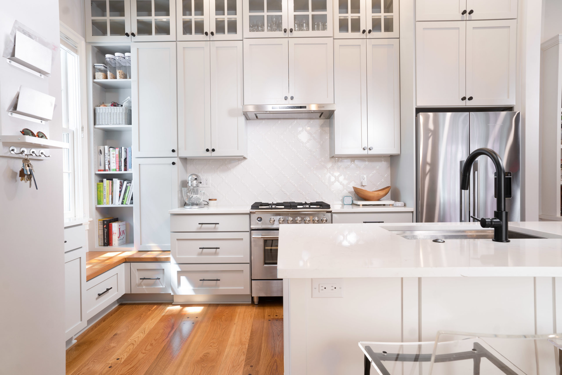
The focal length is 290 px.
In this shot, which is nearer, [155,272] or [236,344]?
[236,344]

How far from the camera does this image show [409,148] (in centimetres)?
281

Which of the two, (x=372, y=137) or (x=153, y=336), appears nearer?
(x=153, y=336)

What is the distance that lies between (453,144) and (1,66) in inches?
122

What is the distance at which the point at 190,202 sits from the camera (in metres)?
3.11

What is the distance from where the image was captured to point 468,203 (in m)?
2.62

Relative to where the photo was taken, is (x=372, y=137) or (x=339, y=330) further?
(x=372, y=137)

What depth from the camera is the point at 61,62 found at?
2.90 metres

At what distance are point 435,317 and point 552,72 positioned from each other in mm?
3247

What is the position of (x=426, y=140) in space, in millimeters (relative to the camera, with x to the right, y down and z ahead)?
(1336, -428, 2668)

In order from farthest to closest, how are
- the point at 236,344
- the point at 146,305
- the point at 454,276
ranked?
1. the point at 146,305
2. the point at 236,344
3. the point at 454,276

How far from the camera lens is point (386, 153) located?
3076 mm

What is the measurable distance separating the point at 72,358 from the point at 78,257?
678mm

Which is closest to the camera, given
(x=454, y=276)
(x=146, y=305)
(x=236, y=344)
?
(x=454, y=276)

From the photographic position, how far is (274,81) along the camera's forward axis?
302 cm

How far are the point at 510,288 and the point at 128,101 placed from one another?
3.55 meters

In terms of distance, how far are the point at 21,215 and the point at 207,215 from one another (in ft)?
5.27

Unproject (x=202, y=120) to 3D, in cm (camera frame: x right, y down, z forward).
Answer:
(-83, -71, 307)

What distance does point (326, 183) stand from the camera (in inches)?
134

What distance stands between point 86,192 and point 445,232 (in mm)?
3290

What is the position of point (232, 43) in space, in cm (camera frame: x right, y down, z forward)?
(-51, -150, 303)

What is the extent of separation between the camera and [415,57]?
2.75 metres

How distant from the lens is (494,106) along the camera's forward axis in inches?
109
